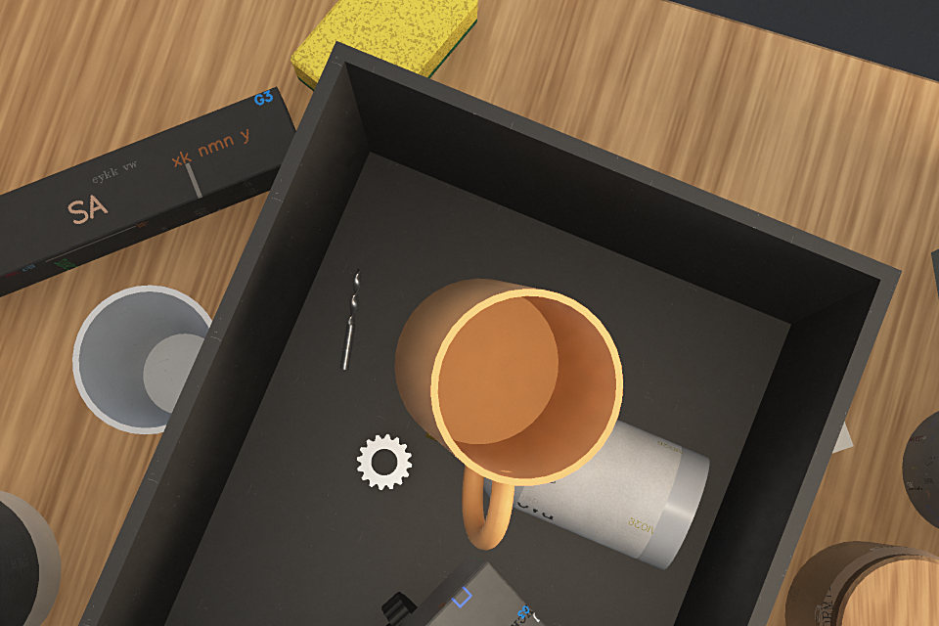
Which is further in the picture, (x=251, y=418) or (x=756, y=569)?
(x=251, y=418)

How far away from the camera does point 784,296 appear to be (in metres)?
0.71

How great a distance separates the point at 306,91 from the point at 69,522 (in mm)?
264

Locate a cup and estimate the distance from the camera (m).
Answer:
(138, 356), 0.754 m

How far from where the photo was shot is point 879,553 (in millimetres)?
680

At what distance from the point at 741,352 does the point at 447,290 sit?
0.19 m

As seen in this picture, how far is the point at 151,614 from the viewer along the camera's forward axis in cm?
70.0

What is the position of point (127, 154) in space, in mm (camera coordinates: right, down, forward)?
(-177, -82, 742)

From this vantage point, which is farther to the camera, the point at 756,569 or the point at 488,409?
the point at 488,409

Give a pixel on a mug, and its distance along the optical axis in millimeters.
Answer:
(508, 388), 695 millimeters

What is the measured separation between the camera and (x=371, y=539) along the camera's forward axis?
757 mm

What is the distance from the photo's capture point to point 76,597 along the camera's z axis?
0.76 m

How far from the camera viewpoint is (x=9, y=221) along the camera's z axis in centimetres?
73.7

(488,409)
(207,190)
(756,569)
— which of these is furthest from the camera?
(207,190)

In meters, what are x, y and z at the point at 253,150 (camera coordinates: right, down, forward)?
(-0.111, -0.084, 0.742)

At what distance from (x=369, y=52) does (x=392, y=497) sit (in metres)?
0.23

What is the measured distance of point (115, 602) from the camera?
60.6 centimetres

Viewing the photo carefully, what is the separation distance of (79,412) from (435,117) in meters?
0.27

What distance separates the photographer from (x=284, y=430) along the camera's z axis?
0.76 meters
